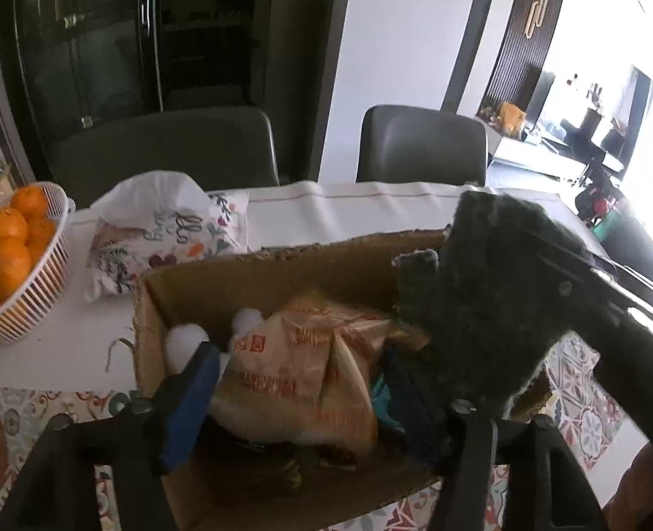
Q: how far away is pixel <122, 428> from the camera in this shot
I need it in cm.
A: Along the camera's viewing axis, pixel <122, 428> is 5.6 centimeters out.
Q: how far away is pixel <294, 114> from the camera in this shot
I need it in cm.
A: Along the camera's viewing axis, pixel <294, 114> is 140.5 centimeters out.
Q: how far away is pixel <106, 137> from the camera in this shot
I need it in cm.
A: Along the camera's viewing axis, pixel <106, 137> is 34.0 centimeters out.
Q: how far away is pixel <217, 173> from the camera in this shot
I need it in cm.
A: Along the camera's viewing axis, pixel <217, 173> is 42.7 centimeters out.
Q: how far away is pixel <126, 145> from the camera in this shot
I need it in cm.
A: Along the camera's viewing axis, pixel <126, 145> is 35.8 centimeters out.
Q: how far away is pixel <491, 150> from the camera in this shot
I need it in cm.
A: Along the camera's viewing axis, pixel <491, 150> is 218.5 centimeters out.
